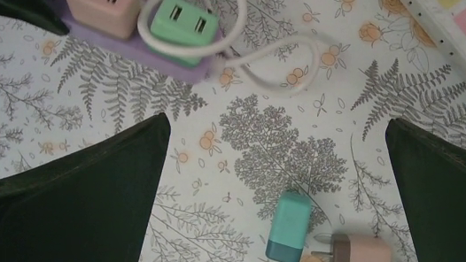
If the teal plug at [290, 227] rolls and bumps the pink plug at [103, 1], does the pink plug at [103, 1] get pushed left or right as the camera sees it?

left

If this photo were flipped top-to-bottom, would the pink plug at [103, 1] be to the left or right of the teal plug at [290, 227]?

left

